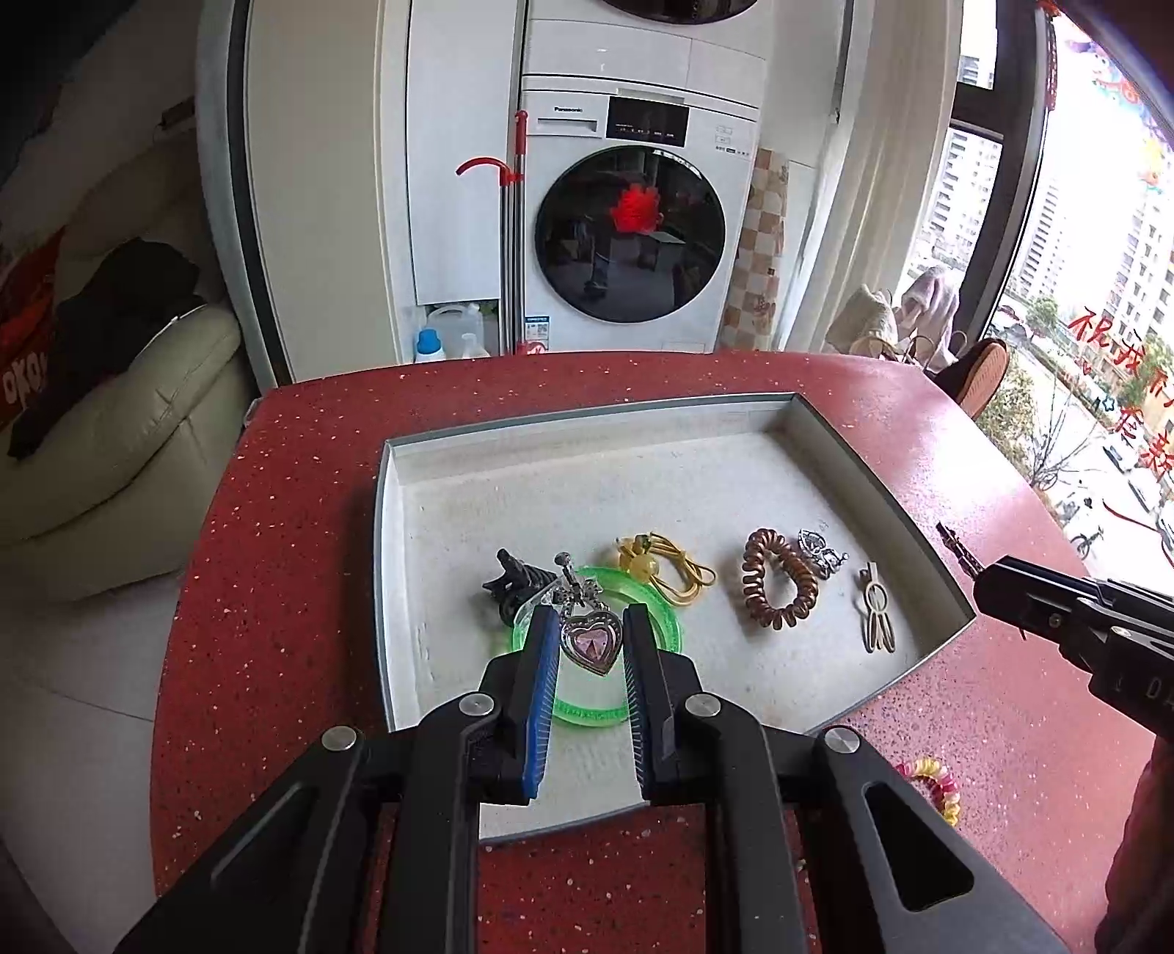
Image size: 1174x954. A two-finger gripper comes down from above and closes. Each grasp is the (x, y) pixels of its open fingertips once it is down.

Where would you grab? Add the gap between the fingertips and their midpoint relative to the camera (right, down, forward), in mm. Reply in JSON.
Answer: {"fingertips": [[740, 528], [806, 649]], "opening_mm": 81, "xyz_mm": [96, 44, 226]}

